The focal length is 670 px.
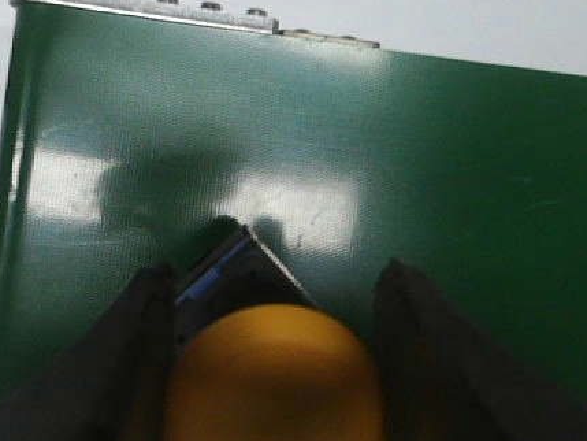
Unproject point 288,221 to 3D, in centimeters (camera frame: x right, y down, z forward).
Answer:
(-0.2, 0.0, 20.4)

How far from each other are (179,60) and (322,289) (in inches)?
3.20

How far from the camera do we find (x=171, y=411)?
4.48 inches

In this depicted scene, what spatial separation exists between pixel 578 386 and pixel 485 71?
0.339 ft

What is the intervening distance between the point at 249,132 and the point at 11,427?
0.138 m

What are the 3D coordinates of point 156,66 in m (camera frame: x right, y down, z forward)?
(-0.041, -0.046, 0.196)

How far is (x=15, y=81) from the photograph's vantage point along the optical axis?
0.193 metres

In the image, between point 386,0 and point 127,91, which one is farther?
point 386,0

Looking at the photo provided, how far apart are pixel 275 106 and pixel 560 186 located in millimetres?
94

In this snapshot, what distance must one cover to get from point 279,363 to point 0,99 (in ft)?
0.629

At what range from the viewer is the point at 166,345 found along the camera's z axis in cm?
11.7

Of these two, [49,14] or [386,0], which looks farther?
[386,0]

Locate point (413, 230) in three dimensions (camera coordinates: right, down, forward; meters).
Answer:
(0.037, 0.003, 0.210)

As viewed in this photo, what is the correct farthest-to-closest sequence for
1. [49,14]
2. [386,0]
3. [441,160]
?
[386,0] → [441,160] → [49,14]

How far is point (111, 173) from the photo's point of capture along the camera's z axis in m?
0.195

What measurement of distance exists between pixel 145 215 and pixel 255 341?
0.093 meters

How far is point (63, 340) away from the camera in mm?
195

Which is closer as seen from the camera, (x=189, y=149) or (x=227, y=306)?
(x=227, y=306)

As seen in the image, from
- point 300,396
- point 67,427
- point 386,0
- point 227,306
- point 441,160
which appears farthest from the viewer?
point 386,0

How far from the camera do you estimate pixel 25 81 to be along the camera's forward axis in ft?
0.628

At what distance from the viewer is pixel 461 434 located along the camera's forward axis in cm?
8.6

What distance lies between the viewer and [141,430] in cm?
9.8

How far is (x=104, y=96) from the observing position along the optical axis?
0.636ft
